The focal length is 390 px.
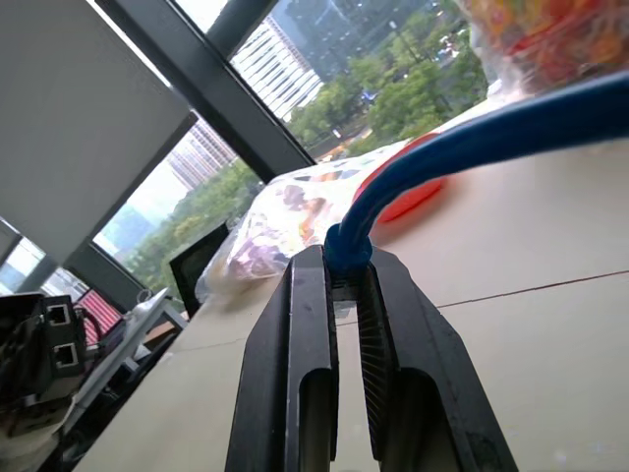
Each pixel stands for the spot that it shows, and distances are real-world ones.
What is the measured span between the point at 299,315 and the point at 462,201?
0.379m

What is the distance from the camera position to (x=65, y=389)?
0.225 meters

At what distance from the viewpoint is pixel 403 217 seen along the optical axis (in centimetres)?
48.6

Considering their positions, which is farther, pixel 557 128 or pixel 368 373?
pixel 368 373

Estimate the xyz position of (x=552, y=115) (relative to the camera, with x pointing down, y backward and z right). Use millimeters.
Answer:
(-14, -45, 28)

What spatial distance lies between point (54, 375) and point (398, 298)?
0.718 feet

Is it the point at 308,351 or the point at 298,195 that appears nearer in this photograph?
the point at 308,351

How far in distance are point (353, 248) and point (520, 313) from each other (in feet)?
0.695

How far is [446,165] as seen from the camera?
58mm

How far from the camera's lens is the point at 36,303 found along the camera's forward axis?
0.211 metres

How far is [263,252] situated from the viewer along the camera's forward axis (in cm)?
56.3

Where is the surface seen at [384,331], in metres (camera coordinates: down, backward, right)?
(0.017, -0.068, 0.013)

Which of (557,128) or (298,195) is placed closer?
(557,128)

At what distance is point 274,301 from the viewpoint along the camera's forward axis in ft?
0.241

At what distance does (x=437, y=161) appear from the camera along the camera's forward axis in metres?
0.059

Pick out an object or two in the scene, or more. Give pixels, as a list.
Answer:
- blue cord (462, 147)

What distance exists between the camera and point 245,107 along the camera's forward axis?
1142 millimetres

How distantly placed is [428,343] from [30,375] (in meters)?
0.241
